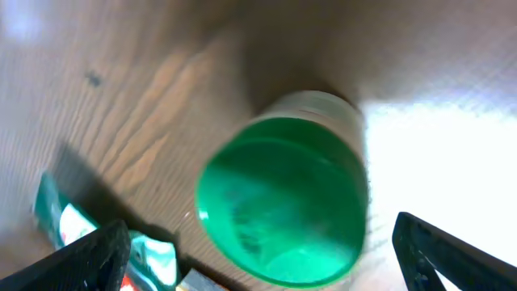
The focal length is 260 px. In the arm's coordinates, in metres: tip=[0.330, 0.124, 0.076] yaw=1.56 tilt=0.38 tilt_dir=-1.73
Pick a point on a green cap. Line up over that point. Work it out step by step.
Green cap: at (282, 201)
Going straight down, the gripper lands at: (255, 240)
Error right in the picture ≈ 0.009 m
Error up in the picture ≈ 0.019 m
Picture right, in the arm's axes = (cos(yaw), sin(yaw)) = (cos(1.56), sin(1.56)) = (0.011, 1.000)
Picture up, in the arm's axes = (-sin(yaw), cos(yaw)) = (-1.000, 0.011)
Move = error right × picture right + error up × picture up = 0.009 × (0.011, 1.000) + 0.019 × (-1.000, 0.011) = (-0.019, 0.009) m
New position = tip + move = (0.330, 0.124) + (-0.019, 0.009) = (0.311, 0.133) m
Length of the move = √((-0.019)² + 0.009²) = 0.021 m
Lined up already (within 0.02 m)? 0.021 ≥ 0.02, so no
